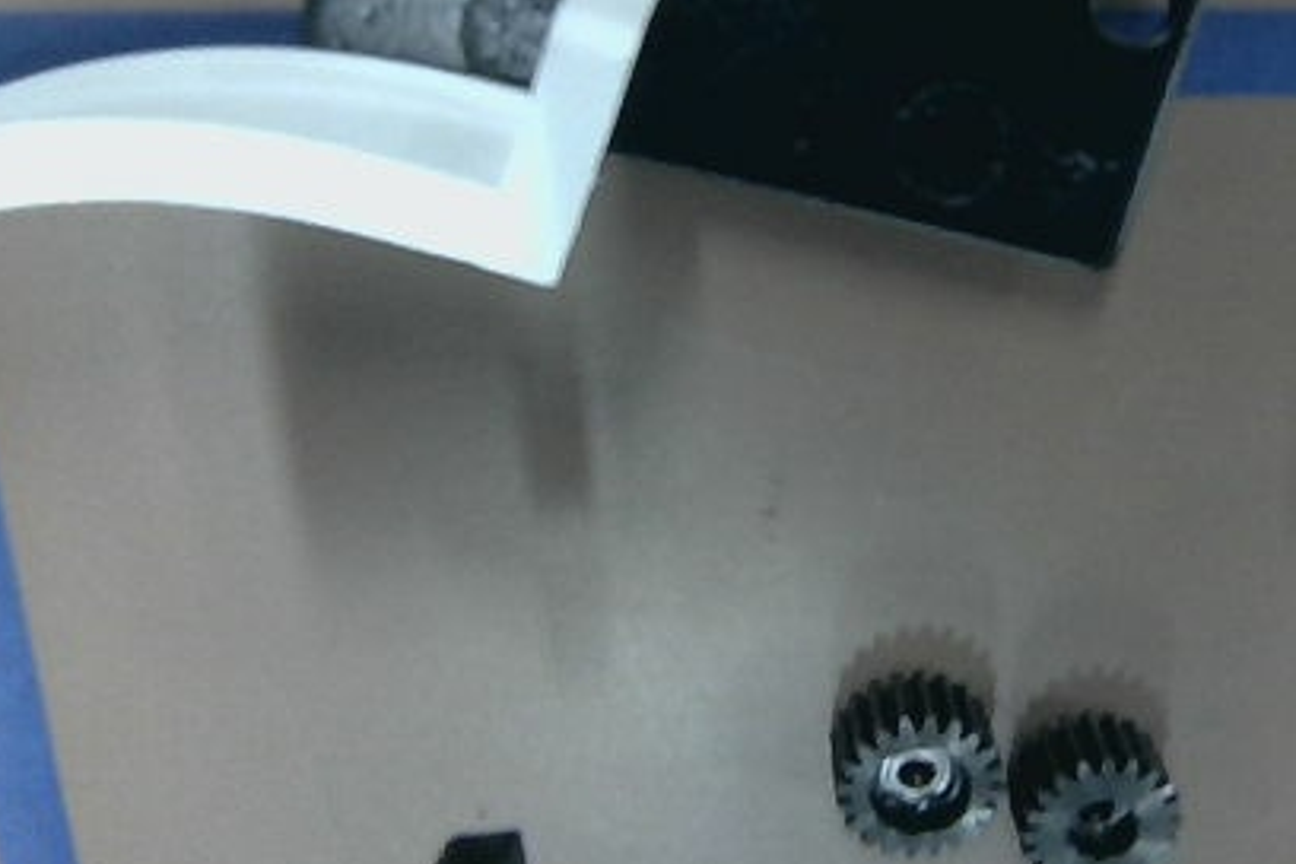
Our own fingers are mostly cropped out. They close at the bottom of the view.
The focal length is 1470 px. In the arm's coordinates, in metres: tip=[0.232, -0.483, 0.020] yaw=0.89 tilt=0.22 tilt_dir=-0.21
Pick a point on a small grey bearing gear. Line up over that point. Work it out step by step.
Small grey bearing gear: pixel (919, 773)
Spot straight below the gripper: (927, 710)
Error right in the picture ≈ -0.002 m
Error up in the picture ≈ -0.010 m
Picture right, in the arm's axes = (cos(yaw), sin(yaw)) = (cos(0.89), sin(0.89)) = (0.629, 0.777)
Picture up, in the arm's axes = (-sin(yaw), cos(yaw)) = (-0.777, 0.629)
Move = error right * picture right + error up * picture up = -0.002 * (0.629, 0.777) + (-0.010) * (-0.777, 0.629) = (0.007, -0.008) m
Target = tip + move = (0.232, -0.483) + (0.007, -0.008) = (0.239, -0.491) m
Length of the move = sqrt(0.007^2 + (-0.008)^2) = 0.011 m
Lined up before moving (within 0.02 m)? 0.011 < 0.02, so yes
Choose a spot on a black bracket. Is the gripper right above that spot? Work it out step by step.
Black bracket: pixel (903, 27)
Spot straight below the gripper: (927, 710)
Error right in the picture ≈ -0.004 m
Error up in the picture ≈ 0.087 m
Picture right, in the arm's axes = (cos(yaw), sin(yaw)) = (cos(0.89), sin(0.89)) = (0.629, 0.777)
Picture up, in the arm's axes = (-sin(yaw), cos(yaw)) = (-0.777, 0.629)
Move = error right * picture right + error up * picture up = -0.004 * (0.629, 0.777) + 0.087 * (-0.777, 0.629) = (-0.070, 0.052) m
Target = tip + move = (0.232, -0.483) + (-0.070, 0.052) = (0.162, -0.431) m
Length of the move = sqrt((-0.070)^2 + 0.052^2) = 0.087 m
Lined up (within 0.02 m)? 0.087 >= 0.02, so no
